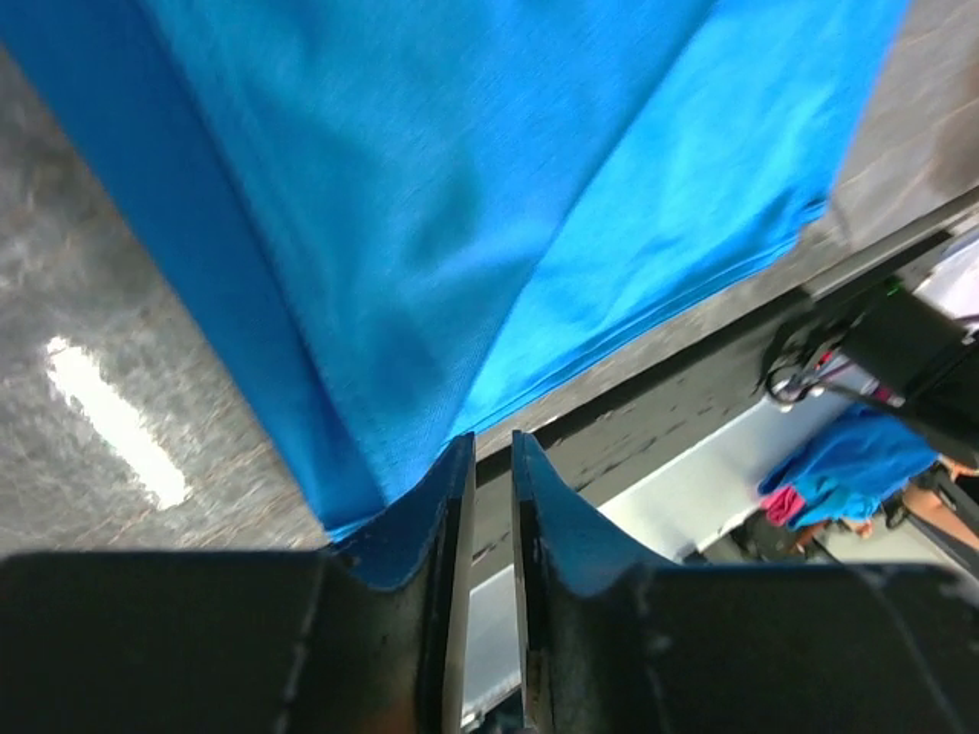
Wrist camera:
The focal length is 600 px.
* **the napkin at (459, 199) separation from fingertips:** 6.0 cm
